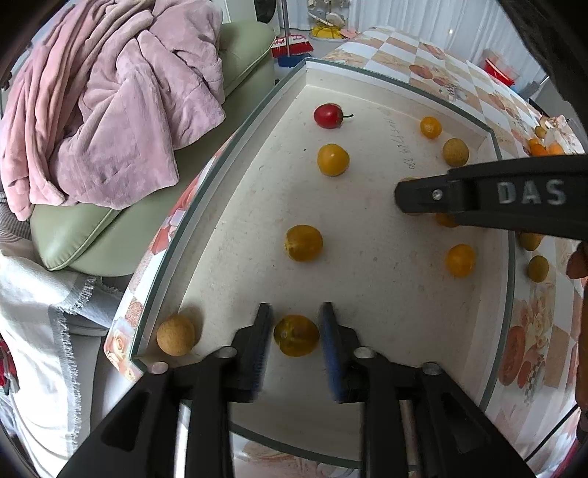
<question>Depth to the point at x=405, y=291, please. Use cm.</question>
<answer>13.0 centimeters</answer>
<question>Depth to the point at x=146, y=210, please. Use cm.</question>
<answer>46.9 centimeters</answer>
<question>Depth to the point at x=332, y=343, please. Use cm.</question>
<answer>8.5 centimeters</answer>
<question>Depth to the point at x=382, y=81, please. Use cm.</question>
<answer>16.4 centimeters</answer>
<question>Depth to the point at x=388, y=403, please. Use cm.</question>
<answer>5.2 centimeters</answer>
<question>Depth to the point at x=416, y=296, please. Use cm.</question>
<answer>12.9 centimeters</answer>
